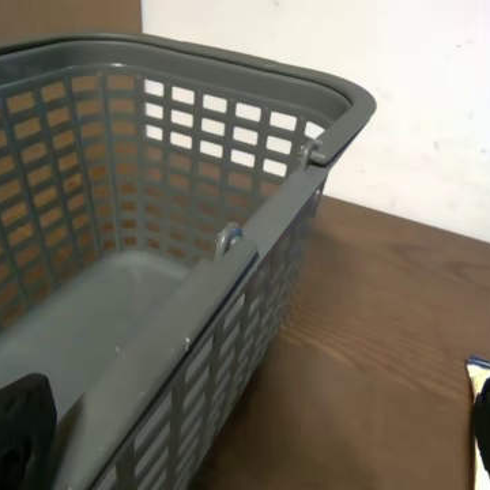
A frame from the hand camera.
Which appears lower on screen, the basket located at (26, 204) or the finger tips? the finger tips
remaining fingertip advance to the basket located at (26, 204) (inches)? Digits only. 12.5
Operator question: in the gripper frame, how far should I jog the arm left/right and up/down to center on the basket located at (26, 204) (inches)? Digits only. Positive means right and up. [-8.6, -3.0]
